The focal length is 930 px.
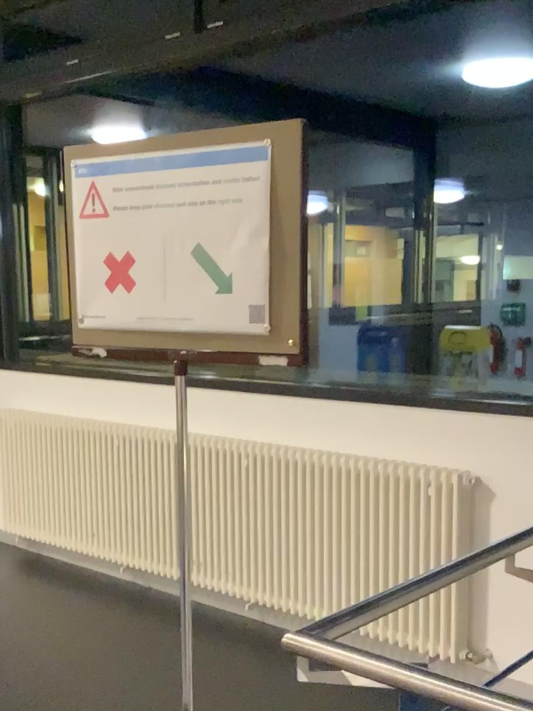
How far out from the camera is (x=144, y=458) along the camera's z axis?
15.2ft

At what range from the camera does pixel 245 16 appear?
422 centimetres

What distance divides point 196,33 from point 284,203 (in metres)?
3.26

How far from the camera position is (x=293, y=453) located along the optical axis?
402cm

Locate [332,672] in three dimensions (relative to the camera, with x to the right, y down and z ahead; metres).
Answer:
(0.11, 0.52, 1.50)

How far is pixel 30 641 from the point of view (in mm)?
3938

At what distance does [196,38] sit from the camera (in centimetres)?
446

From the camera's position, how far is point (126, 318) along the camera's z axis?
165 cm

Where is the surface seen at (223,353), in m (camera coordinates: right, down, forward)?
(-0.07, 0.00, 1.57)

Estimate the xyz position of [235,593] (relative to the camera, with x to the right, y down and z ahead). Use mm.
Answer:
(-139, 1106, 4279)

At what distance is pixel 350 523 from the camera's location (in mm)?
3866

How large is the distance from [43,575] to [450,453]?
235 cm

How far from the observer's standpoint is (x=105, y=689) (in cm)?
349

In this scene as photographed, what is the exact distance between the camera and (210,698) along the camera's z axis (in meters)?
3.43

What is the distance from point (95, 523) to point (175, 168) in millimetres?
3581
